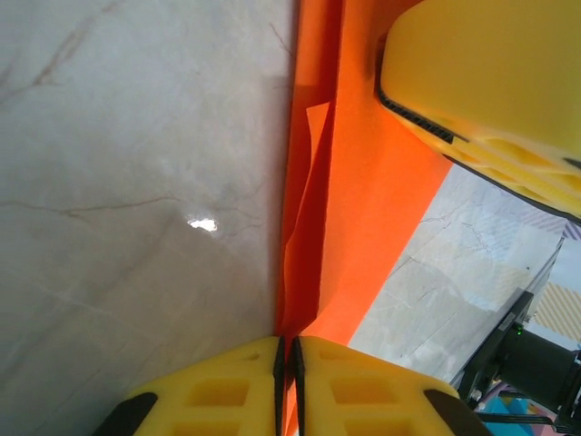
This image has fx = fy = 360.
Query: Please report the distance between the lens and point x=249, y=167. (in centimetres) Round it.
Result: ~7 centimetres
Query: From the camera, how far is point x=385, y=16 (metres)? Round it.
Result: ~0.07 metres
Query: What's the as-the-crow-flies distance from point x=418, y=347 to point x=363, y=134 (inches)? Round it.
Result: ~6 inches
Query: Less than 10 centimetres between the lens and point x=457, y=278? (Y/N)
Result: N
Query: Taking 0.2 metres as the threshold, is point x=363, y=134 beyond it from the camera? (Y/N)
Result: N
